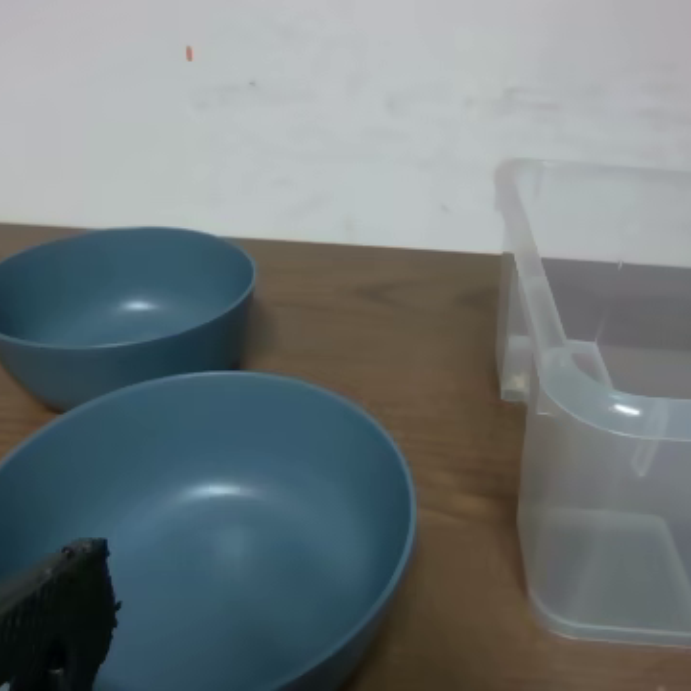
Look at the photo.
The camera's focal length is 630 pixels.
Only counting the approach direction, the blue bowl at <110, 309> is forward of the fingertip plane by 354 mm.
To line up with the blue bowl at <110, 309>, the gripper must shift left.
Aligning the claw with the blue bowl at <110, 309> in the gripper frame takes 214 mm left and 106 mm down.
